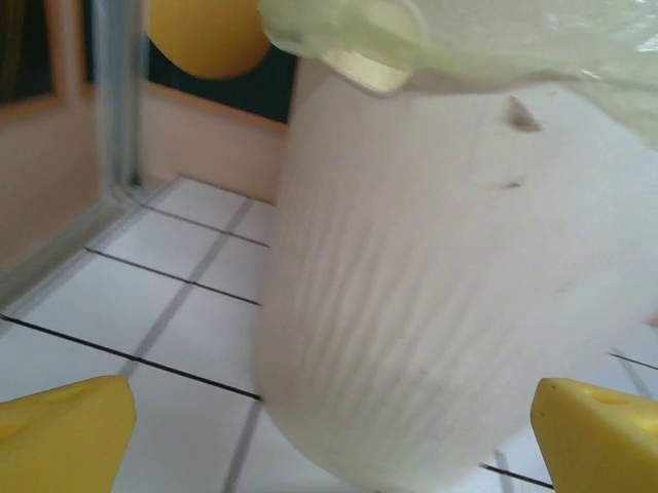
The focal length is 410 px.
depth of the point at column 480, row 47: 0.117 meters.
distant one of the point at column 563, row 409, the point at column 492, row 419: The point at column 492, row 419.
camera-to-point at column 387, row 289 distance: 0.184 meters.
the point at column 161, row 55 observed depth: 0.478 meters.
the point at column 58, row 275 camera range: 0.357 meters.
